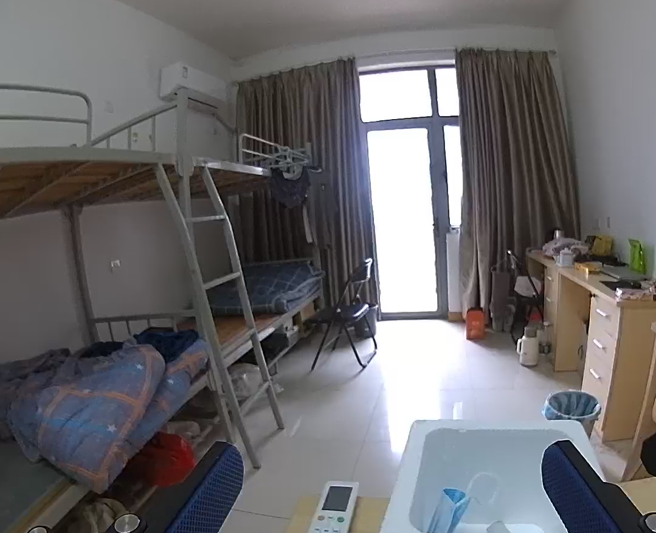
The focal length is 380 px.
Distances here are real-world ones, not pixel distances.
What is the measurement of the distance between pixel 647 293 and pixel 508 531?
1552 mm

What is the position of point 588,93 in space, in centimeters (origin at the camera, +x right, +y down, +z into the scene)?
(205.3, -160.2, 235.6)

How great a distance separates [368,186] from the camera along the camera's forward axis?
141.30 inches

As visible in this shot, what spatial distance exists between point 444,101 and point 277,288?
7.925ft

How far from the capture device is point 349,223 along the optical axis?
3.62 metres

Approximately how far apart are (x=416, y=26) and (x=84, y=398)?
398.8 centimetres

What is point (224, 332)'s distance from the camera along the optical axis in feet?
7.18

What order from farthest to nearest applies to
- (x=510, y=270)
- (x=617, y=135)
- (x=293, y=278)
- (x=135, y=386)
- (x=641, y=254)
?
(x=293, y=278) → (x=510, y=270) → (x=617, y=135) → (x=641, y=254) → (x=135, y=386)

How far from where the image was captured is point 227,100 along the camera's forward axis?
369.2 cm

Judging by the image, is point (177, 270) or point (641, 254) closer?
point (641, 254)

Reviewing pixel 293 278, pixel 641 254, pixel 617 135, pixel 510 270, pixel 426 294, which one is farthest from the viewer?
pixel 426 294

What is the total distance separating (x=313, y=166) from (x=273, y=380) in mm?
1973

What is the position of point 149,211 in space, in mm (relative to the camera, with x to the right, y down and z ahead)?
(-1423, -487, 2738)

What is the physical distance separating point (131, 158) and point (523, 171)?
10.339 ft

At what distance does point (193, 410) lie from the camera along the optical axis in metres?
2.06

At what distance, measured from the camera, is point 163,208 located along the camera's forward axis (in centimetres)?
290.0

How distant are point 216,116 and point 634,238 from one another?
12.603 ft

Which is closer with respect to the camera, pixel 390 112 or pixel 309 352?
pixel 309 352

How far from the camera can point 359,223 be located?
11.873ft

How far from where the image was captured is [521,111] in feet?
9.89

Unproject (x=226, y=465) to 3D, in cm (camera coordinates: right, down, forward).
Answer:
(-3.2, 5.7, 9.7)

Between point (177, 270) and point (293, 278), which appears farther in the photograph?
point (293, 278)

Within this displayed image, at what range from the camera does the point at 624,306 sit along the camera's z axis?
1.22 meters
